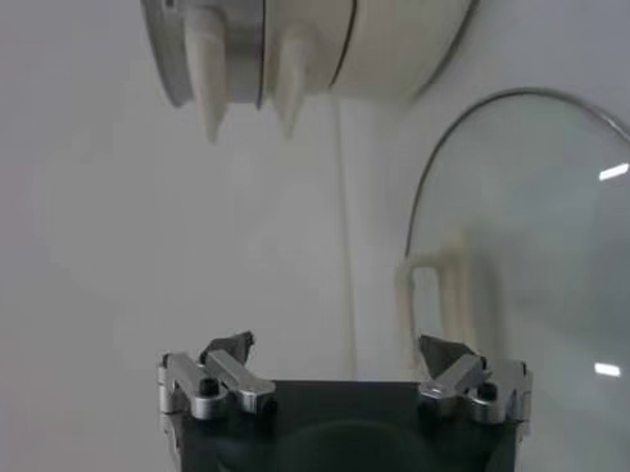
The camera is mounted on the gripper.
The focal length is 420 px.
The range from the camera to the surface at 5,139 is 60 centimeters.
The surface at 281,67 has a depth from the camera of 27 centimeters.
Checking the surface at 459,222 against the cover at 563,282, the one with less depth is the cover at 563,282.
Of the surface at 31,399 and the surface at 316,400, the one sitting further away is the surface at 31,399.
